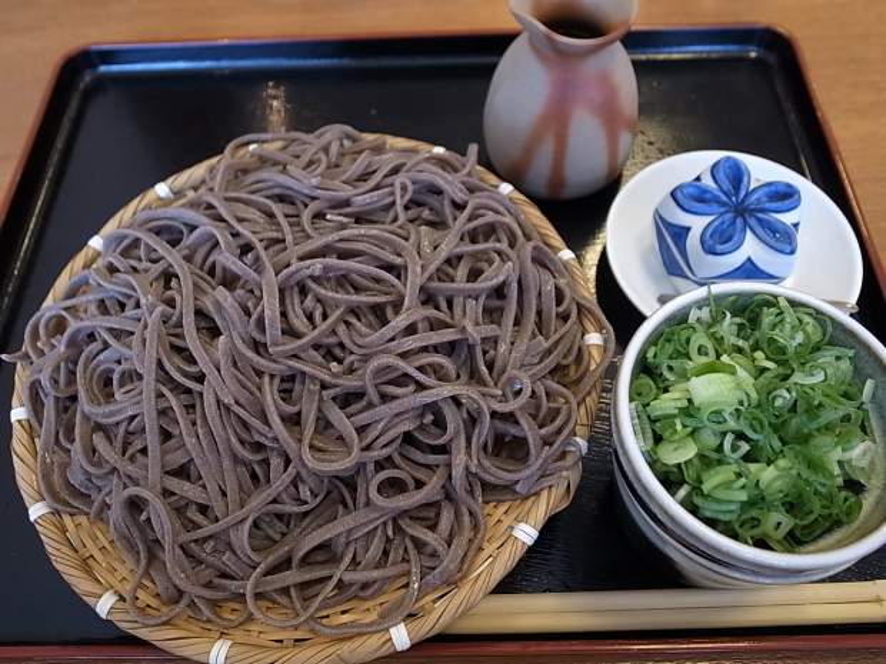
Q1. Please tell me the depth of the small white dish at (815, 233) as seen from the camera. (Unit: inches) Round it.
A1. 15 inches

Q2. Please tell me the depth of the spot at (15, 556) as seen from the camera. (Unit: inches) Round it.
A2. 13 inches

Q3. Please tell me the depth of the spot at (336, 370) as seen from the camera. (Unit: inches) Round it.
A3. 12 inches

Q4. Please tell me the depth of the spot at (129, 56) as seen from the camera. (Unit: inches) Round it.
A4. 18 inches

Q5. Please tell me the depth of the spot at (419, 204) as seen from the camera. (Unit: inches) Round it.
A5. 14 inches

